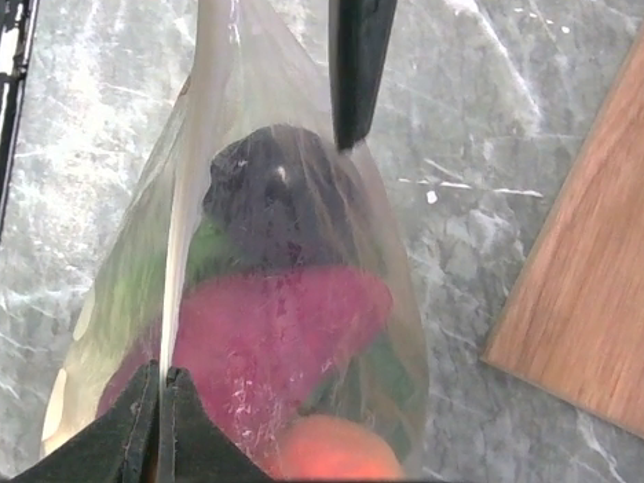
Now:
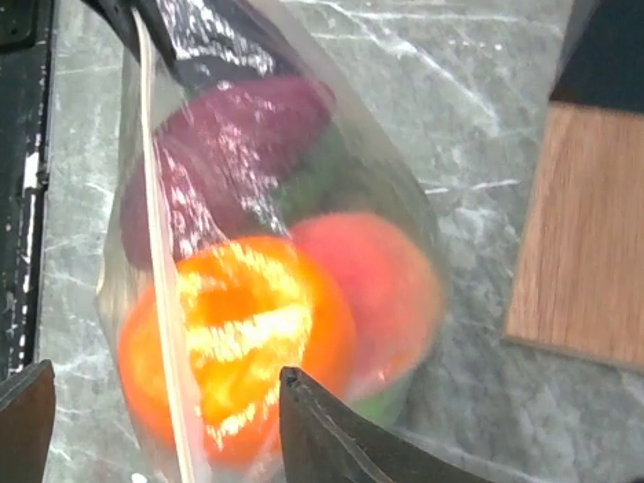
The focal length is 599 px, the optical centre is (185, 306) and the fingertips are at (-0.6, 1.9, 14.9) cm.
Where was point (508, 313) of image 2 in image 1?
[494, 335]
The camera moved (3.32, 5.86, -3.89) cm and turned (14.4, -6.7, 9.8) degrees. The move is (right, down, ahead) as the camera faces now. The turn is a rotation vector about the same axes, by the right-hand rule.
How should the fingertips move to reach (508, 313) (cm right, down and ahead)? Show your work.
Same point in image 1: (494, 335)
Lens distortion: small
With the camera's turn undone = (494, 335) rotated by (-14.4, 6.7, -9.8) degrees = (616, 432)
Parallax in y = 432 − 313 = 119 px
Pixels from centre = 432 − 306 = 126 px
Depth = (focal length × move down − pixels from centre × move ahead) ÷ parallax = (599 × 5.86 − 126 × (-3.89)) ÷ 119 = (3510.14 − (-490.14)) ÷ 119 = 4000.28 ÷ 119 = 33.6 cm
Right of the camera ≈ 18.3 cm
Down from the camera ≈ 0.3 cm
From the fingertips = (right, down, depth) − fingertips = (18.3, 0.3, 33.6) − (-0.6, 1.9, 14.9) = (18.9, -1.6, 18.7) cm
Between the fingers? no
